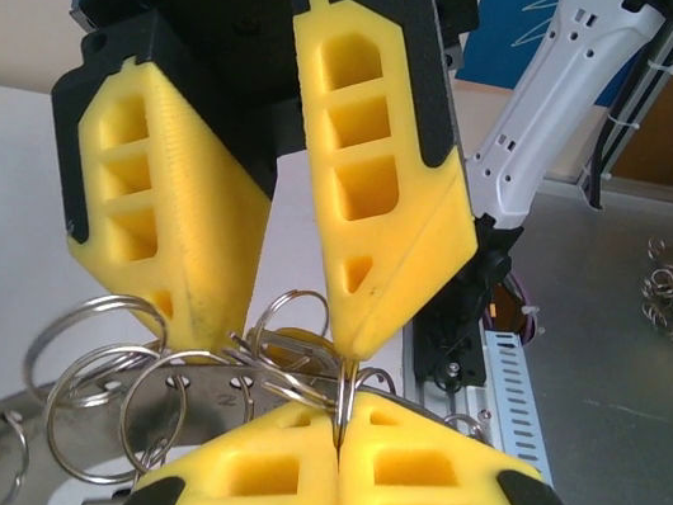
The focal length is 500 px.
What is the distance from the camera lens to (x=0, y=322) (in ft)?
1.515

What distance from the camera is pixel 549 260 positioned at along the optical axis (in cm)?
64.4

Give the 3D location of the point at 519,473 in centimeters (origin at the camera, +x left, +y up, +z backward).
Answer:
(-2.3, -2.8, -6.4)

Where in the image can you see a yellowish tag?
[288,343]

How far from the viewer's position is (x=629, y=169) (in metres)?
0.880

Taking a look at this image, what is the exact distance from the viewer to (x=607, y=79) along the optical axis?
0.374 meters

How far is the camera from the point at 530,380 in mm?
509

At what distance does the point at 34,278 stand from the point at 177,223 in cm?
49.3

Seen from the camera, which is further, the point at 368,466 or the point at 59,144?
the point at 59,144

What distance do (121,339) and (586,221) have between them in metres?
0.627

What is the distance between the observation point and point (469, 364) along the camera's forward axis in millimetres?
498

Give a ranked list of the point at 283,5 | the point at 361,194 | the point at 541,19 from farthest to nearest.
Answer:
1. the point at 541,19
2. the point at 283,5
3. the point at 361,194

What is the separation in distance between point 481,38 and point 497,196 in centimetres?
34.0

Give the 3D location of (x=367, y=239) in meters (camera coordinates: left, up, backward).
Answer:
(-0.005, 0.002, -0.084)

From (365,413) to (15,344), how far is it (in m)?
0.474

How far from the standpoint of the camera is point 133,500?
6.1 cm

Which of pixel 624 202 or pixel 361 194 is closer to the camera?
pixel 361 194

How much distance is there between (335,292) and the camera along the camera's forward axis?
0.086m
